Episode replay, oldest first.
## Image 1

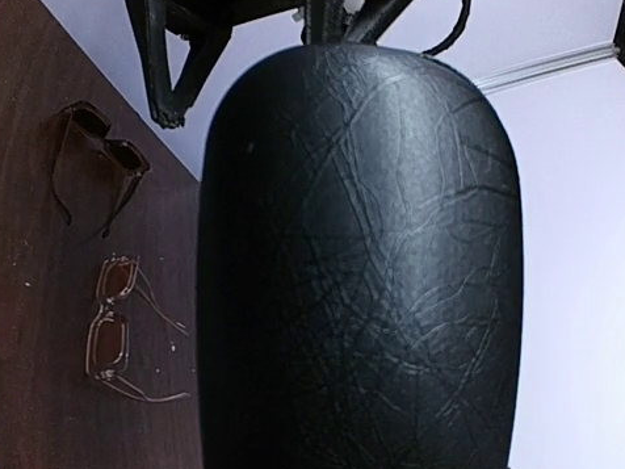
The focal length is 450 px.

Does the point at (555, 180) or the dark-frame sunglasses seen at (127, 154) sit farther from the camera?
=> The point at (555, 180)
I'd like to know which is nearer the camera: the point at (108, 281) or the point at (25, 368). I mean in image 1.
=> The point at (25, 368)
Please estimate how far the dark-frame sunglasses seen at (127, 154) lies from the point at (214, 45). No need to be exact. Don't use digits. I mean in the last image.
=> Fourteen inches
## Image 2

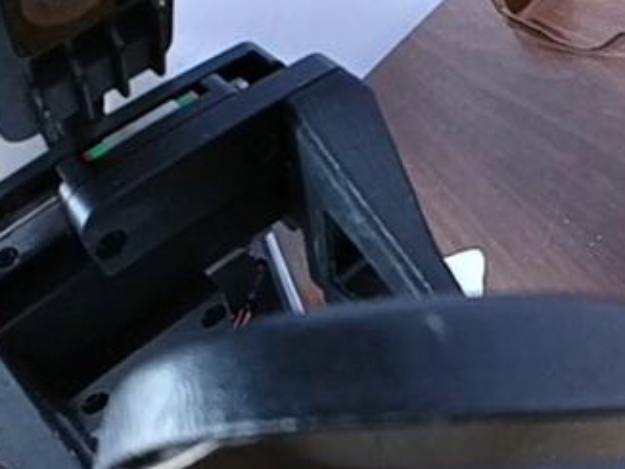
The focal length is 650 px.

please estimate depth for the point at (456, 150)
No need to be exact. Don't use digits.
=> Nineteen inches
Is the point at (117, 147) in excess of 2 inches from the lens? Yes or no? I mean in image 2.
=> Yes
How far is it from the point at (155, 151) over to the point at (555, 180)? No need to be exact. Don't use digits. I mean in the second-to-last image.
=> Twenty-seven inches
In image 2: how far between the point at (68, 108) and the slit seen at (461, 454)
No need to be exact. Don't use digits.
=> Four inches
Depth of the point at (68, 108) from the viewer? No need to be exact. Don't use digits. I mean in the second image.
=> Four inches
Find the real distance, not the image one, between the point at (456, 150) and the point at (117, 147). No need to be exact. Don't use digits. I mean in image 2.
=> Fifteen inches
